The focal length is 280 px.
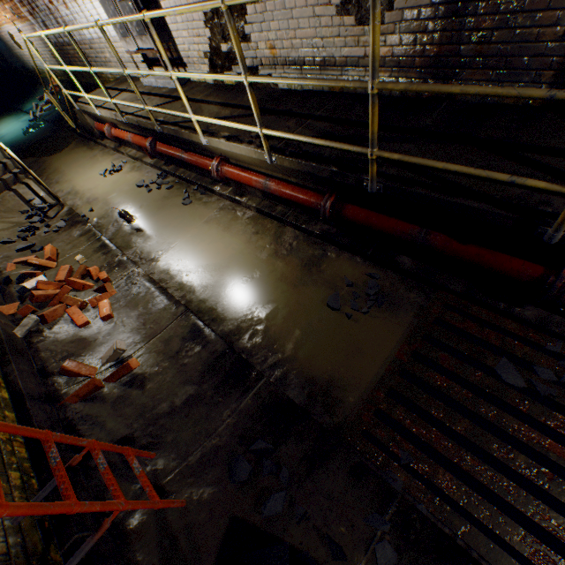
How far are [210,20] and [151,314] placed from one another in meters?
4.21

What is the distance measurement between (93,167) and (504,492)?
8553mm

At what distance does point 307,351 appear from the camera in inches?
105

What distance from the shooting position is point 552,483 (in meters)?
1.76

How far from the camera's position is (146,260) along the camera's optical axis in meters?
4.07

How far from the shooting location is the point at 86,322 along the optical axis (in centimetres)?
317

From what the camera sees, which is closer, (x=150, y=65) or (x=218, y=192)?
(x=218, y=192)

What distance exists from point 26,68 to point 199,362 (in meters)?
17.5

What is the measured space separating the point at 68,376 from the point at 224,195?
121 inches

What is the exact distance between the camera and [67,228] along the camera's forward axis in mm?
4883

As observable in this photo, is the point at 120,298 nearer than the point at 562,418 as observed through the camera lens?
No

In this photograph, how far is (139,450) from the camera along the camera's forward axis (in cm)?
200

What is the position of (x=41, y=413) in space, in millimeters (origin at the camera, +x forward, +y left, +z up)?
(2232, 1901, -1036)

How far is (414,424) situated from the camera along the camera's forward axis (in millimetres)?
2111

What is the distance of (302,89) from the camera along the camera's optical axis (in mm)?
3852

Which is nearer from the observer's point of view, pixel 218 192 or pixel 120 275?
pixel 120 275

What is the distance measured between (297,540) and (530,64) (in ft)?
12.9

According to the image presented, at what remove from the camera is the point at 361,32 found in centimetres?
290

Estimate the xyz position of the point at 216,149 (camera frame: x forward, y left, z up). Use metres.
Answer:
(3.86, 0.90, 1.82)

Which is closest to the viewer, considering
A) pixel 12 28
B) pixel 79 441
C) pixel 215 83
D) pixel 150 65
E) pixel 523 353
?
pixel 79 441

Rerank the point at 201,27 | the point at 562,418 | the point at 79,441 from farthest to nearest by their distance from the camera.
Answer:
the point at 201,27 → the point at 562,418 → the point at 79,441

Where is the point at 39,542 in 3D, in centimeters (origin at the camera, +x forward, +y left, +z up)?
(153, 132, -141)

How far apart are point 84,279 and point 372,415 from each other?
393 centimetres
